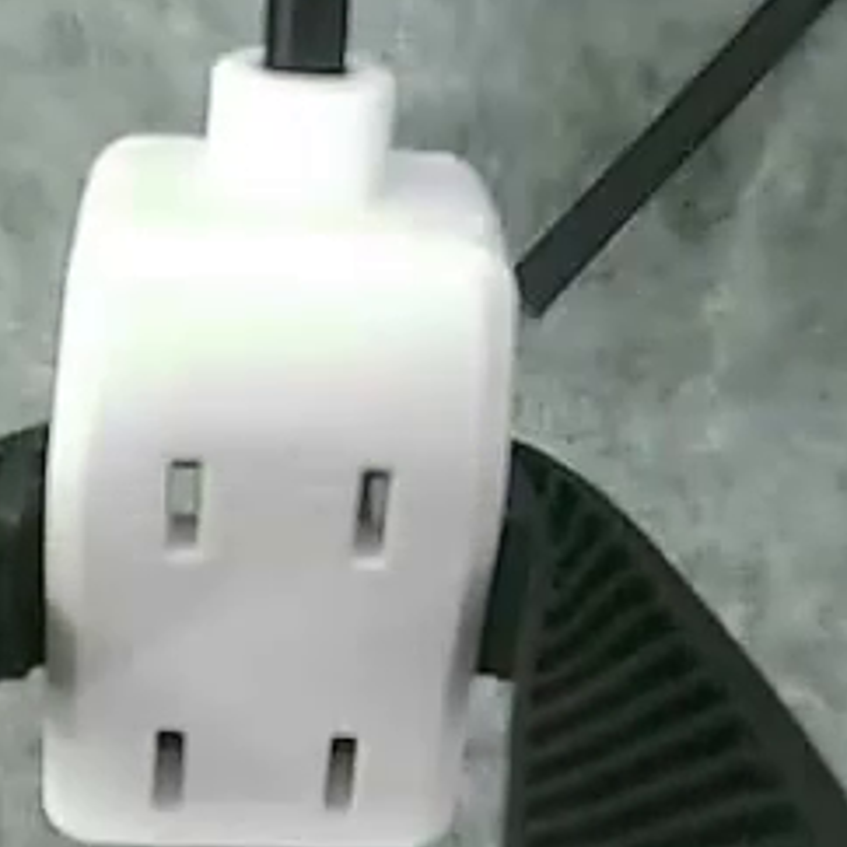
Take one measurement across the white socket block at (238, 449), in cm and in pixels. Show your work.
Real size ≈ 3.3 cm
Edges: (49, 440), (510, 464)
Size in pixels = √((510 − 49)² + (464 − 440)²) = 462 px
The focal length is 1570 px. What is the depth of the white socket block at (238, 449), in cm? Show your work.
Depth = focal length × real size ÷ size in pixels = 1570 × 3.3 ÷ 462 = 11.2 cm
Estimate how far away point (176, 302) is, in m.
0.11
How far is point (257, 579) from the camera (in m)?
0.12
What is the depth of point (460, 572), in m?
0.12
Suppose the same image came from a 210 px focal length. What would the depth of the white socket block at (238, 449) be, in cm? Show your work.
Depth = focal length × real size ÷ size in pixels = 210 × 3.3 ÷ 462 = 1.5 cm
